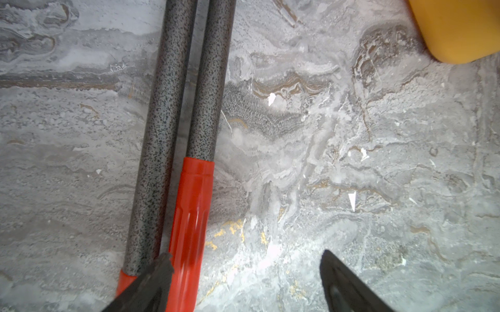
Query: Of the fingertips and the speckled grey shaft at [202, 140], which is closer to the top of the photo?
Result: the speckled grey shaft at [202, 140]
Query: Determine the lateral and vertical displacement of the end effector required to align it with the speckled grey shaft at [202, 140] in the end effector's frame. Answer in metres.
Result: 0.033 left, 0.041 up
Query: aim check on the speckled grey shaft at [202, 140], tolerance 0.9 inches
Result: no
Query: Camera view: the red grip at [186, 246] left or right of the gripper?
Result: left
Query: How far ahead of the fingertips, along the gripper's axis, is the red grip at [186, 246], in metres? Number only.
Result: 0.023
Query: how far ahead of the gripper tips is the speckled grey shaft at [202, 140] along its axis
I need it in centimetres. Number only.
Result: 6.0
